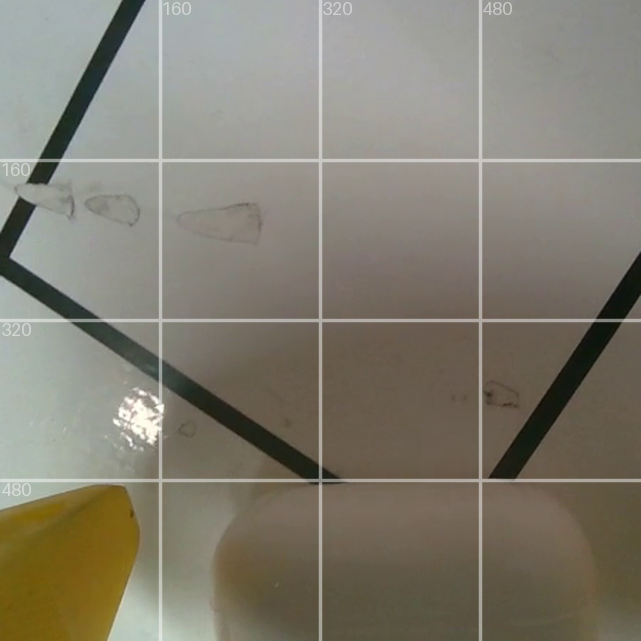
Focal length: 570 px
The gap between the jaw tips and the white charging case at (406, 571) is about 0.4 inches.
